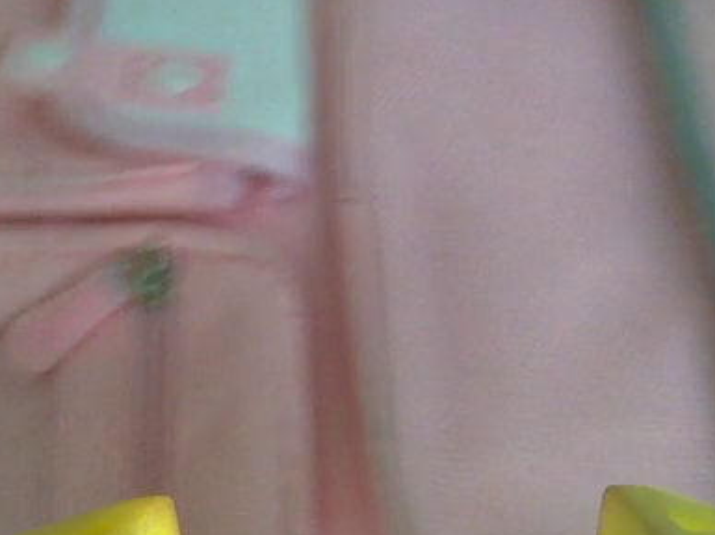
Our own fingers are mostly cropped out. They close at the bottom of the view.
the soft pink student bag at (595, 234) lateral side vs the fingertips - Right
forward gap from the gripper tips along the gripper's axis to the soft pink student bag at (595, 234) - 10.4 cm
